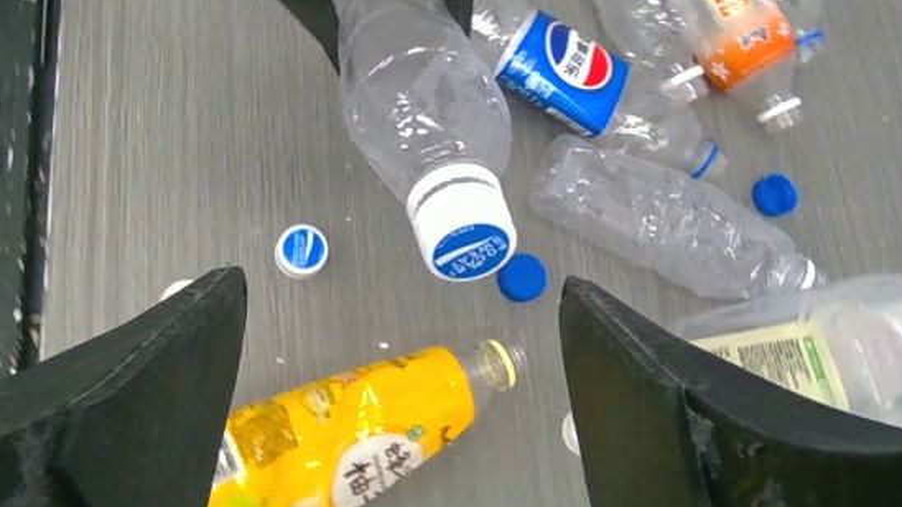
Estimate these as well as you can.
**Which sideways direction is away from the blue cap @ (522, 280) for the gripper, left or right?**
left

**Would the fingertips undershoot the level of the blue cap @ (522, 280) were the gripper moved 3.1 inches forward along its axis? Return a boolean.**
True

**Hey, are your fingertips off to the left of the blue-and-white bottle cap @ (303, 249)? Return a boolean.**
False

